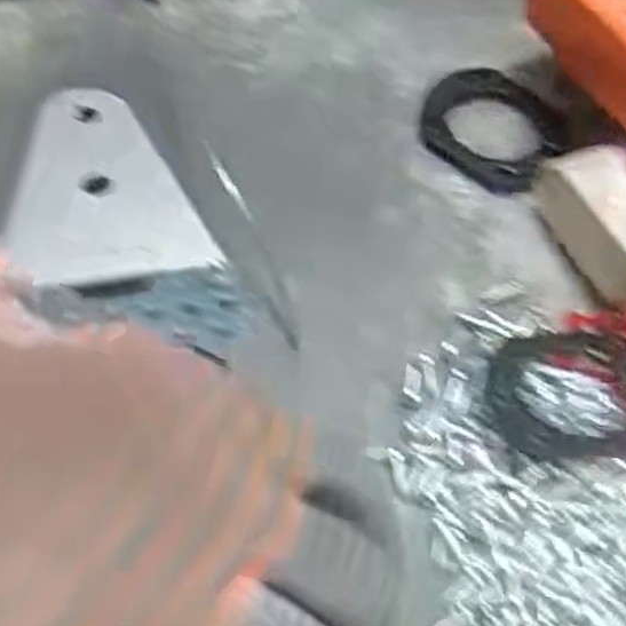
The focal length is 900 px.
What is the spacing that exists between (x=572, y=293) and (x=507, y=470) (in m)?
0.077

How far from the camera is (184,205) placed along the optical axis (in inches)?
11.73

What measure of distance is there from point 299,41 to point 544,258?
0.135 m

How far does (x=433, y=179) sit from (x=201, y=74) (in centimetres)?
9.8

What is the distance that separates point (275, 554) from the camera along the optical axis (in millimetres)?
159

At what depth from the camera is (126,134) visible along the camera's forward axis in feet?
1.048

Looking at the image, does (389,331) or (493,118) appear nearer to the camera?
(389,331)

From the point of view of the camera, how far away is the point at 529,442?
0.874 feet

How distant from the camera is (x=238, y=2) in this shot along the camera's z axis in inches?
15.23

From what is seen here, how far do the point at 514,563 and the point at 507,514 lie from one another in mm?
15

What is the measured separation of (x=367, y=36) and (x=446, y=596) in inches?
9.03

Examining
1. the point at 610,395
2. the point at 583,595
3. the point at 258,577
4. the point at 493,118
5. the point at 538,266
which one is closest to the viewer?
the point at 258,577

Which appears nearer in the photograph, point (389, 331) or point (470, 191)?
point (389, 331)

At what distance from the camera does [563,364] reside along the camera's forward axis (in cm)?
28.4

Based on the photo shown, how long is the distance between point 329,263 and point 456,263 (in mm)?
46

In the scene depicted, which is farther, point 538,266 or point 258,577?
point 538,266

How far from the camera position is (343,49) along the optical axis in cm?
37.1

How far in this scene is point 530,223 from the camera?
1.085 feet

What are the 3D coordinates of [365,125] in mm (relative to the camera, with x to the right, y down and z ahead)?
(21, -71, 348)

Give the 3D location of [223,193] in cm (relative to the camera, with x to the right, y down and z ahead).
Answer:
(-2.8, -3.8, 30.4)

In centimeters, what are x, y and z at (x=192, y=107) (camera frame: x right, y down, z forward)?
(-4.2, -7.5, 34.7)

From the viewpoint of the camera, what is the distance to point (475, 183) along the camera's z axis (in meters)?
0.339

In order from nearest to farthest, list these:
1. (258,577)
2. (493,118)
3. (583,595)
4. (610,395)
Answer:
(258,577), (583,595), (610,395), (493,118)
